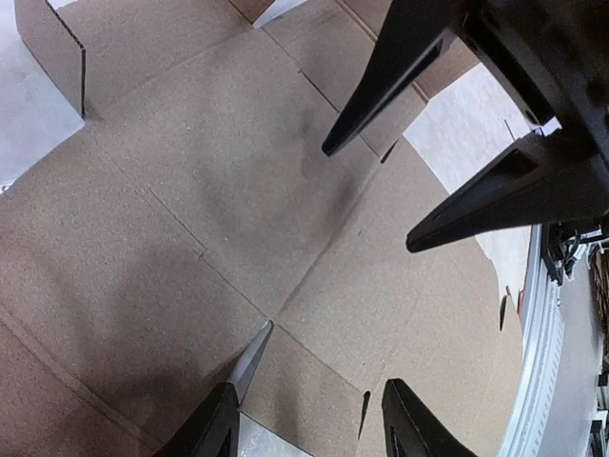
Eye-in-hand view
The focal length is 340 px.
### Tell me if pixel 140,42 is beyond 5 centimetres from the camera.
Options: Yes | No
Yes

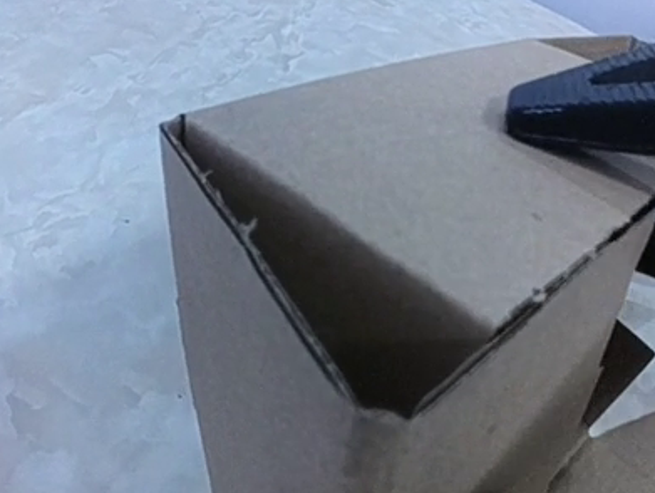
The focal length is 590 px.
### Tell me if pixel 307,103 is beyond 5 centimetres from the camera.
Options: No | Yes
Yes

